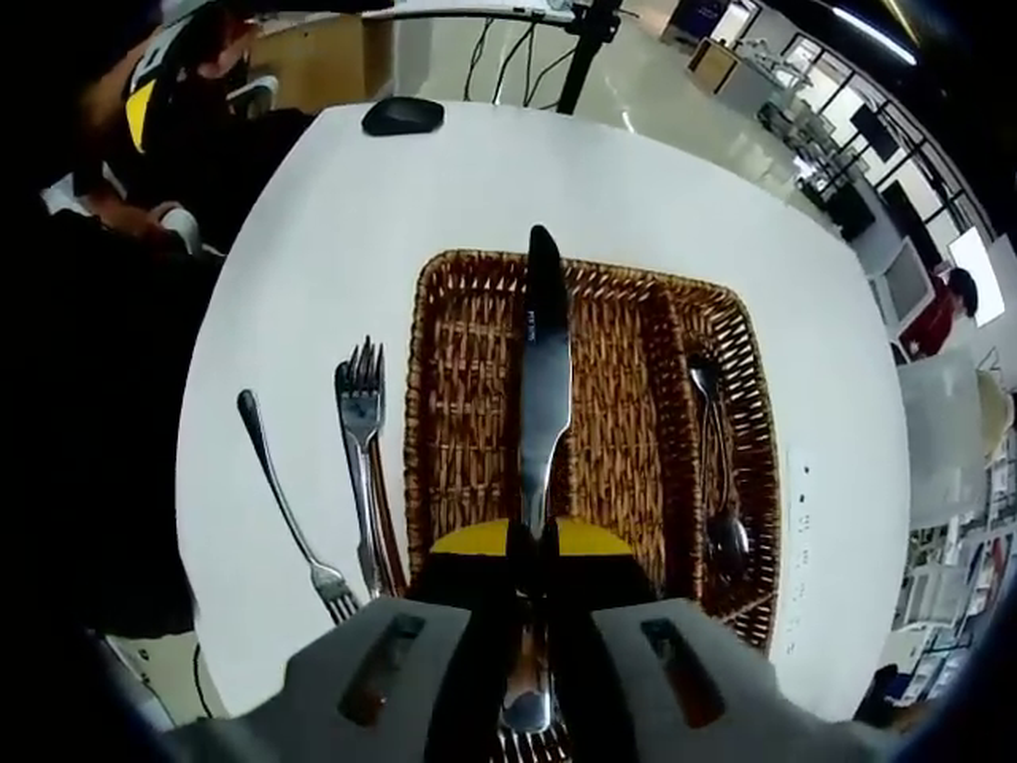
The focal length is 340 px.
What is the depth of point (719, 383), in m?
0.251
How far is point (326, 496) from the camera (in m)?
0.180
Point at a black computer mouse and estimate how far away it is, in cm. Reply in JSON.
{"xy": [398, 115], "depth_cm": 28.1}
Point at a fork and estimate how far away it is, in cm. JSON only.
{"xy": [329, 584], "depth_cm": 15.9}
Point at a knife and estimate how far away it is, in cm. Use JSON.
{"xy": [545, 302], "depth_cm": 14.2}
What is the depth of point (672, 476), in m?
0.210
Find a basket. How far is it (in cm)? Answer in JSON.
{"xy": [626, 472], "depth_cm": 22.0}
